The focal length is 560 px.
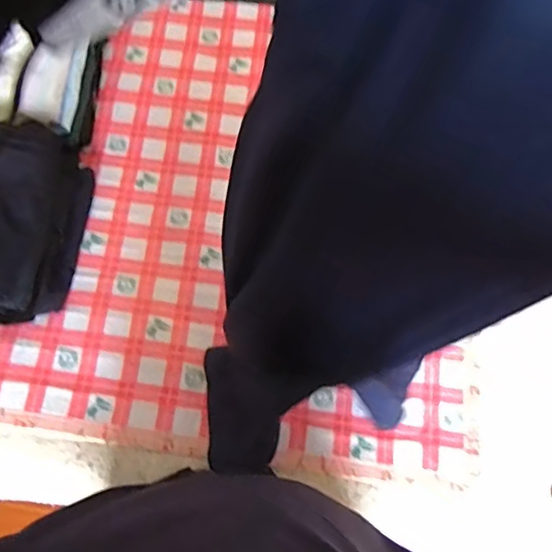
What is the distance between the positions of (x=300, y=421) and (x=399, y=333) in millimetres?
409

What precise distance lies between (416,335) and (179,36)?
839 mm

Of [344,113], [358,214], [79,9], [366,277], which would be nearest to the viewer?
[79,9]

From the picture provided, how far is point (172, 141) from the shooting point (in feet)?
3.25

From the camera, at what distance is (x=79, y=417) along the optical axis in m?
0.80

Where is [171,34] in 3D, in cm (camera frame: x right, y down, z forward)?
(-20.3, -46.6, 106.3)

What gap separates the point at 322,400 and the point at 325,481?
11.5cm

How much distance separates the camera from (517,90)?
9.85 inches

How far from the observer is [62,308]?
0.86 m

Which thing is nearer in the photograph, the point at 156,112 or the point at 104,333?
the point at 104,333

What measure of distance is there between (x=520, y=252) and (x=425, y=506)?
592 millimetres

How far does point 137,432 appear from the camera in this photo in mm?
806

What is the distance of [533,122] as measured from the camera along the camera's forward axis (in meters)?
0.26

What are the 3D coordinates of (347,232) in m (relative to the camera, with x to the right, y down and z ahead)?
(0.048, -0.030, 0.395)

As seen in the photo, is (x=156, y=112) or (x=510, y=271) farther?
(x=156, y=112)

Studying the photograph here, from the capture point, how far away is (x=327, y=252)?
41.3cm

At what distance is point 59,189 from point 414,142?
683 millimetres

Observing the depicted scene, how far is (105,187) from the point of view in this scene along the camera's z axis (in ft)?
3.08

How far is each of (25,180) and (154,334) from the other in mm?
301

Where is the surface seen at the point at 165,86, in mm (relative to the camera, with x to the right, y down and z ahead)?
(-207, -351, 1020)

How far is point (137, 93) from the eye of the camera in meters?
1.01

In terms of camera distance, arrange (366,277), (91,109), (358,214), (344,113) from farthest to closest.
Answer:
(91,109) > (366,277) > (358,214) > (344,113)
